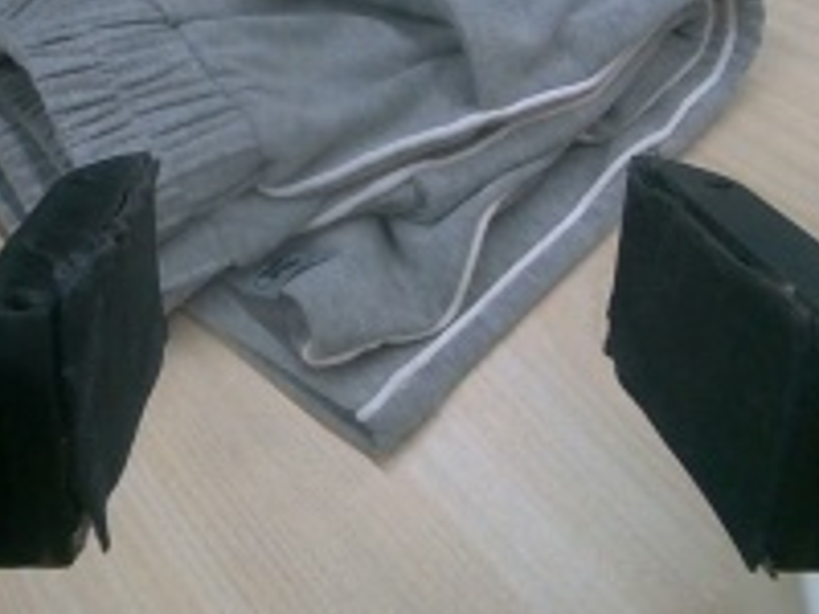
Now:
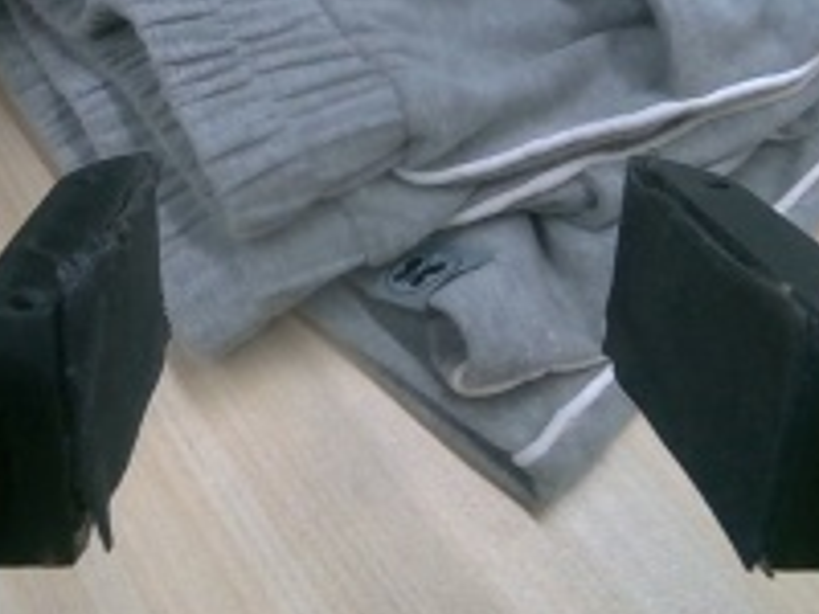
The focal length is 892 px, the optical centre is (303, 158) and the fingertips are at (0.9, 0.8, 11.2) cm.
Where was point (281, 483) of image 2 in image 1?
[171, 452]
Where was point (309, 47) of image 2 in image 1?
[180, 89]
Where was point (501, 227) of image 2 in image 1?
[350, 227]
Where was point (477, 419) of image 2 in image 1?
[327, 386]
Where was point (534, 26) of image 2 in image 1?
[375, 58]
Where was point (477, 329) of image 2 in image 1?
[316, 310]
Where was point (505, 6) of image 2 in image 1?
[353, 42]
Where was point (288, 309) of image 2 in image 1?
[175, 307]
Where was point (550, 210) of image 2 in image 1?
[391, 211]
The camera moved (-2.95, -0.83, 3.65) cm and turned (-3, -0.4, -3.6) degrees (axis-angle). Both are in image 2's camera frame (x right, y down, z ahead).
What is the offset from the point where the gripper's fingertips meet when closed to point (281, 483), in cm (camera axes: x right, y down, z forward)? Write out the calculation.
In image 1: (171, 452)
Lens distortion: small
Without the rotation = (171, 452) rotated by (3, 0.4, 3.6) degrees = (163, 392)
Disparity in x = 163 - 281 = -118 px
Pixels from centre = 163 - 303 = -140 px
Depth = (focal length · move right - pixels from centre · move ahead) / disparity = (892 · (-2.95) - (-140) · 3.65) / (-118) = (-2631.4 - (-511)) / (-118) = -2120.4 / (-118) = 18.0 cm
Right of the camera = (x - centre x) · depth / focal length = (281 - 303) · 18.0 / 892 = -0.4 cm
Down from the camera = (y - centre y) · depth / focal length = (483 - 158) · 18.0 / 892 = 6.6 cm
Offset = (right, down, depth) - fingertips = (-0.4, 6.6, 18.0) - (0.9, 0.8, 11.2) = (-1.3, 5.8, 6.8) cm
If I closed now, would that point be between the fingertips? no
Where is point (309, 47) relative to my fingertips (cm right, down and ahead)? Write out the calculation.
In image 1: (180, 89)
Lens distortion: small
Without the rotation = (180, 89) rotated by (3, 0.4, 3.6) degrees = (192, 34)
Disparity in x = 192 - 309 = -117 px
Pixels from centre = 192 - 303 = -111 px
Depth = (focal length · move right - pixels from centre · move ahead) / disparity = (892 · (-2.95) - (-111) · 3.65) / (-117) = (-2631.4 - (-405.15)) / (-117) = -2226.25 / (-117) = 19.0 cm
Right of the camera = (x - centre x) · depth / focal length = (309 - 303) · 19.0 / 892 = 0.1 cm
Down from the camera = (y - centre y) · depth / focal length = (47 - 158) · 19.0 / 892 = -2.4 cm
Offset = (right, down, depth) - fingertips = (0.1, -2.4, 19.0) - (0.9, 0.8, 11.2) = (-0.8, -3.2, 7.8) cm
If I closed now, would that point be between the fingertips? no
